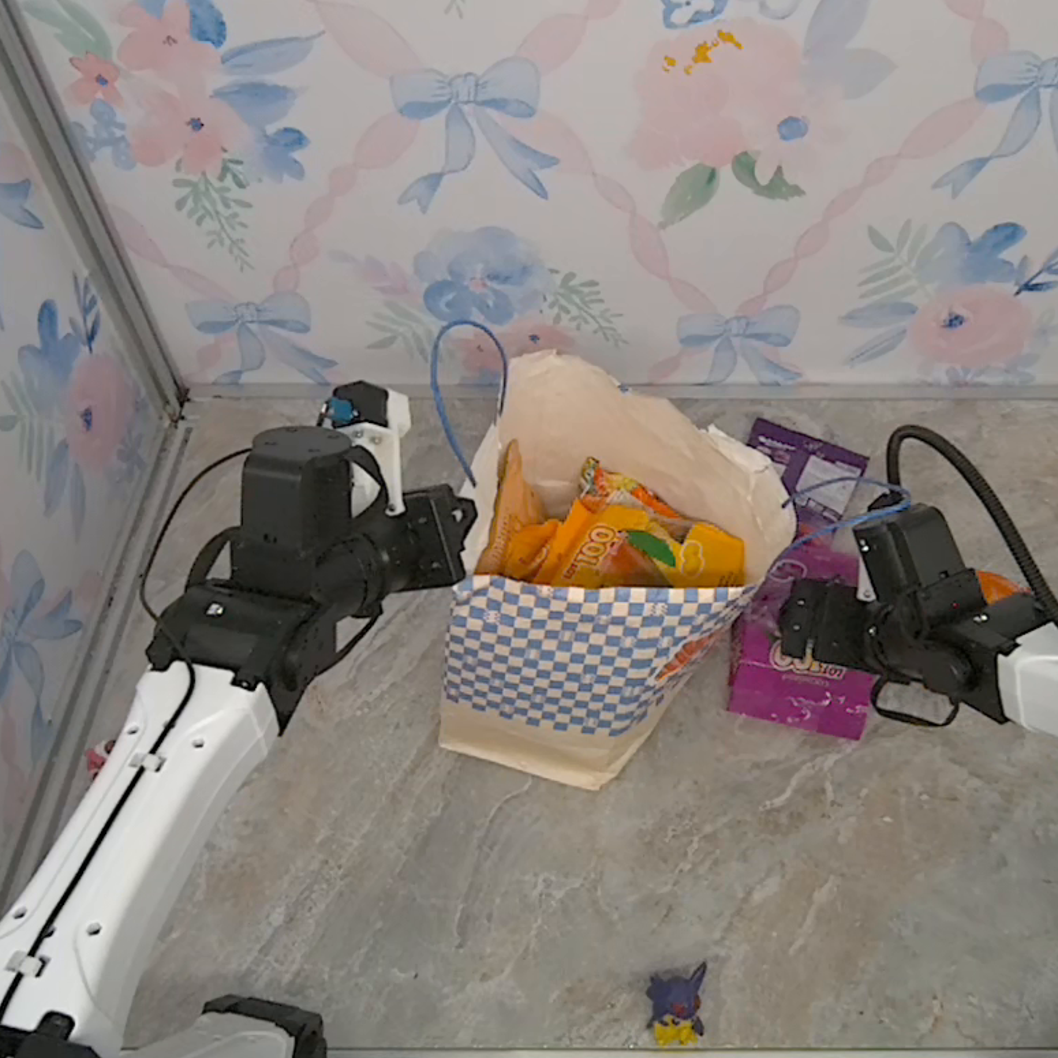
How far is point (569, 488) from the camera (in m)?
1.020
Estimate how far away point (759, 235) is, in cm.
110.0
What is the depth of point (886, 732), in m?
0.958
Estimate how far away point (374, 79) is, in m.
0.971
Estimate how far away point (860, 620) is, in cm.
81.3
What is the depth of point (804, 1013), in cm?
80.4
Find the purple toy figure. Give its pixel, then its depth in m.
(675, 1002), 0.758 m
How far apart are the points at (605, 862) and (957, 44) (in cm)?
80.5
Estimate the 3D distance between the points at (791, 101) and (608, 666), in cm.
57.9
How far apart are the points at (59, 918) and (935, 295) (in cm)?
104.5
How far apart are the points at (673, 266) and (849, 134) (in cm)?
23.2
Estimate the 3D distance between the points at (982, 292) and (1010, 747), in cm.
51.8
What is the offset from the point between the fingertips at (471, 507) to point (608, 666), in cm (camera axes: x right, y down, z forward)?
10.6, 12.4, 0.2
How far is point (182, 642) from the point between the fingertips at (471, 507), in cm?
28.8
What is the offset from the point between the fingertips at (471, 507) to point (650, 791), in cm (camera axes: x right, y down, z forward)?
14.5, 25.8, 13.1
